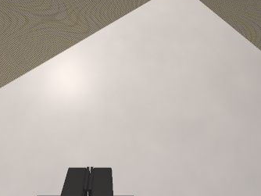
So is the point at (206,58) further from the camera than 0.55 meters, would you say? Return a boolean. False
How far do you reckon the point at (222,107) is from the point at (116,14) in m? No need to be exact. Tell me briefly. Estimated: 1.48 meters.
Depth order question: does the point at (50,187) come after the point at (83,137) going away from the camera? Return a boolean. False
